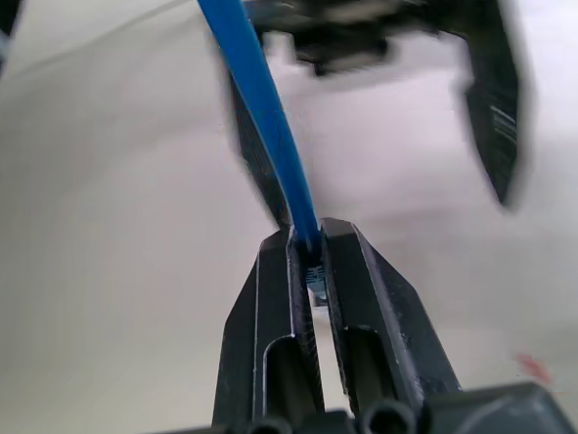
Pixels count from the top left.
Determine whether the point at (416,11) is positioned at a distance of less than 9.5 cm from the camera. no
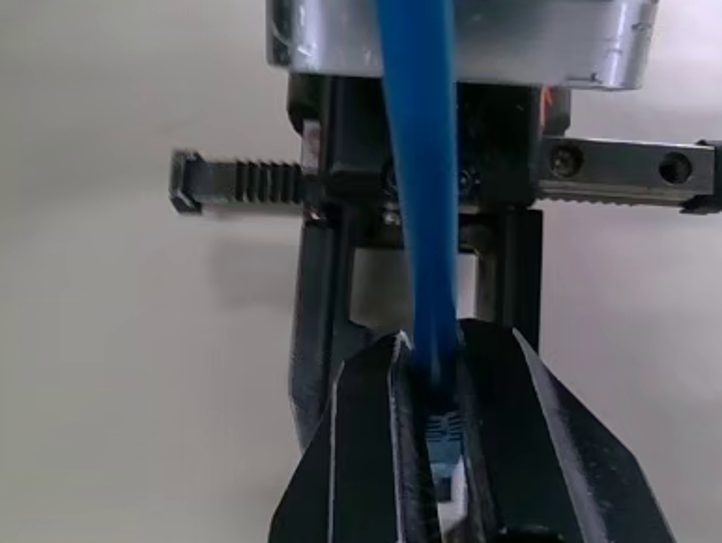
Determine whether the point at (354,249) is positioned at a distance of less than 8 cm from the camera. no
